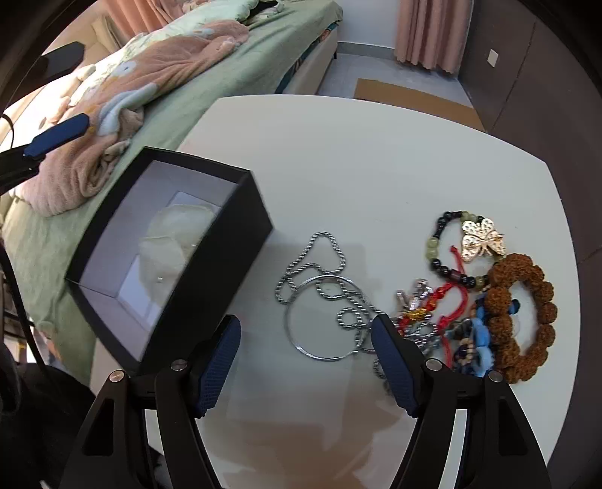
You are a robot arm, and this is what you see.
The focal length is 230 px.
the black jewelry box located at (169, 248) depth from viewpoint - 14 cm.
white table position in the image - (369, 158)
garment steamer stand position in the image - Garment steamer stand not visible.
